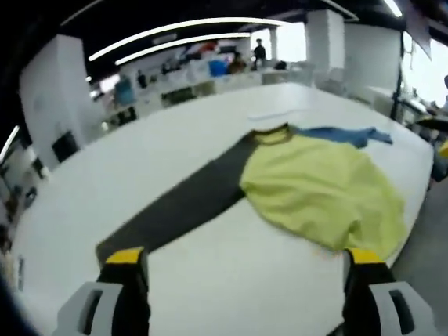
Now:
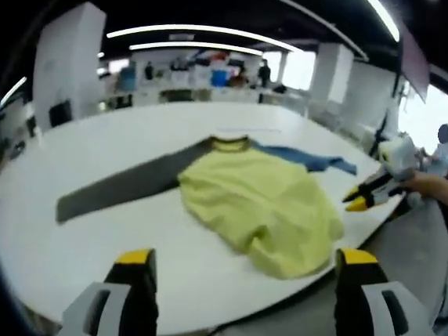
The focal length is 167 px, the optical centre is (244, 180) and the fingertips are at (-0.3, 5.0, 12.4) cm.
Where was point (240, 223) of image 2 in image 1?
[331, 223]
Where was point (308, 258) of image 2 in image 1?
[387, 241]
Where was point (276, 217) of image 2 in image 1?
[359, 207]
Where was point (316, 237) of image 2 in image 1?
[387, 218]
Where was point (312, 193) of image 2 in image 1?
[372, 172]
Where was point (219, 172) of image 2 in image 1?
[281, 170]
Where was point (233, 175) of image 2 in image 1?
[297, 171]
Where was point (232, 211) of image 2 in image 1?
[318, 212]
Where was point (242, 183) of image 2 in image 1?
[310, 177]
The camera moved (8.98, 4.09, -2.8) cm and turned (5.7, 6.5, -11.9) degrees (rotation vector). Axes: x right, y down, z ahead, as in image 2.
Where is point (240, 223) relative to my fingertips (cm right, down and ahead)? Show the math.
Match in image 1: (331, 223)
Lens distortion: too large to triangulate
Depth by eye: about 24.0 cm
Right of the camera = (x - centre x) * depth / focal length = (240 - 244) * 24.0 / 167 = -0.6 cm
Down from the camera = (y - centre y) * depth / focal length = (223 - 180) * 24.0 / 167 = 6.2 cm
Offset = (right, down, depth) - fingertips = (-0.6, 6.2, 24.0) - (-0.3, 5.0, 12.4) = (-0.3, 1.2, 11.6) cm
Between the fingers? no
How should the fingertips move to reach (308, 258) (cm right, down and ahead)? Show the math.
Match in image 1: (387, 241)
Lens distortion: too large to triangulate
Depth by eye: about 22.6 cm
Right of the camera: about 10.0 cm
Down from the camera: about 12.1 cm
Offset = (right, down, depth) - fingertips = (10.0, 12.1, 22.6) - (-0.3, 5.0, 12.4) = (10.3, 7.1, 10.2) cm
Between the fingers? no
